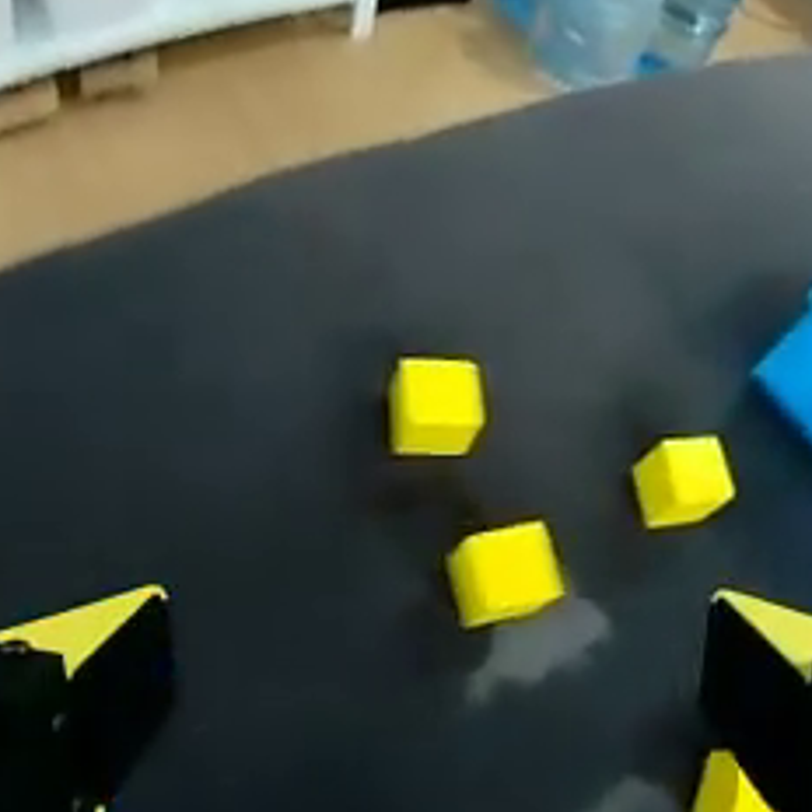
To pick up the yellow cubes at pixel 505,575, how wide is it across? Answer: 40 millimeters
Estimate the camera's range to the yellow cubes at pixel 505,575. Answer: 257 millimeters
